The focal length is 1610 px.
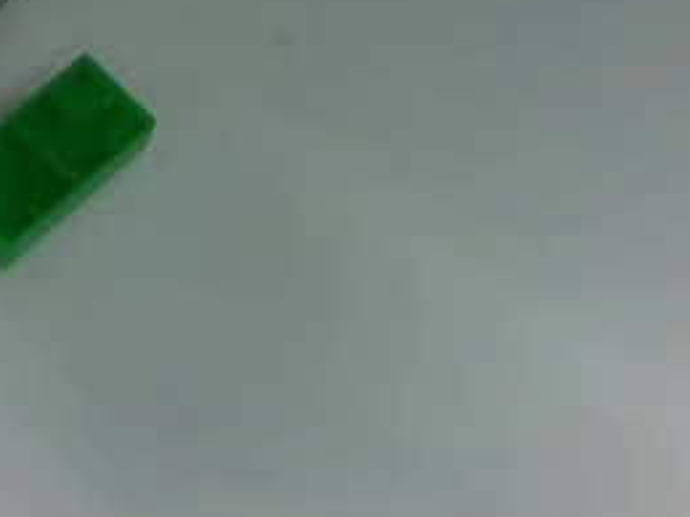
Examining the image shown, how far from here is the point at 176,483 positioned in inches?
9.29

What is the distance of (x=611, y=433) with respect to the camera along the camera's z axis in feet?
0.841

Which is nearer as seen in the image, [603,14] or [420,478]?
[420,478]

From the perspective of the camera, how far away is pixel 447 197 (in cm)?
26.4

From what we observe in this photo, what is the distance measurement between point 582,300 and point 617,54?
0.151 feet

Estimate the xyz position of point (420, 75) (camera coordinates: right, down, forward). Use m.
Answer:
(0.012, -0.030, 0.271)

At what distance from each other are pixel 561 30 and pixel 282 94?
5.1 centimetres

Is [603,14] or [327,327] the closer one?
[327,327]

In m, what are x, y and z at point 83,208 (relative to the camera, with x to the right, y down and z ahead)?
(-0.040, -0.008, 0.247)

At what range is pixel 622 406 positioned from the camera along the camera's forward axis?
0.258m

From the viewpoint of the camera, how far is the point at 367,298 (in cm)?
25.4

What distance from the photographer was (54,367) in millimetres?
237

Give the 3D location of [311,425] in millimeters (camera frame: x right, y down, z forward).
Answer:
(-5, 25, 244)

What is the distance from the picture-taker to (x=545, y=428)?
0.254 m

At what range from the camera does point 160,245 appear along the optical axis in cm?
24.8

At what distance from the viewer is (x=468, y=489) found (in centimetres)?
24.7

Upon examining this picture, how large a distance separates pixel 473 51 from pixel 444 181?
0.025m

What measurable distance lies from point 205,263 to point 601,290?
6.3 centimetres

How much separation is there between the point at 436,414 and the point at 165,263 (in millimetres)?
47

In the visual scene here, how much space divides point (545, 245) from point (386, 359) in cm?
3.4
